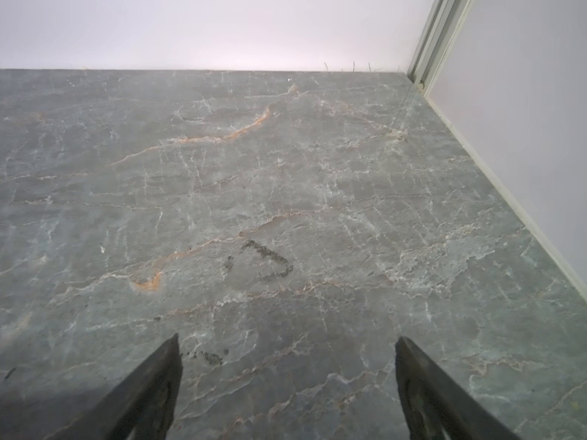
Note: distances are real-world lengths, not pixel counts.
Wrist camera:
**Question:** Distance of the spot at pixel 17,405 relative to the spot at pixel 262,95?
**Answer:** 32.3 cm

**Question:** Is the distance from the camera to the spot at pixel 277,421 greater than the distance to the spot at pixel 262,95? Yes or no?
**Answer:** No

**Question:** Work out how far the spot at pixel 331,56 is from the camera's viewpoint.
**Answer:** 38.8 cm

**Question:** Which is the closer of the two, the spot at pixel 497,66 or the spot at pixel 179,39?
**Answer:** The spot at pixel 497,66

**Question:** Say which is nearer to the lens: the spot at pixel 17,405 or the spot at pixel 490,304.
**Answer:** The spot at pixel 17,405

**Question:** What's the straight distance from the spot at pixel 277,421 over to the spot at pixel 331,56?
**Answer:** 43.3 cm

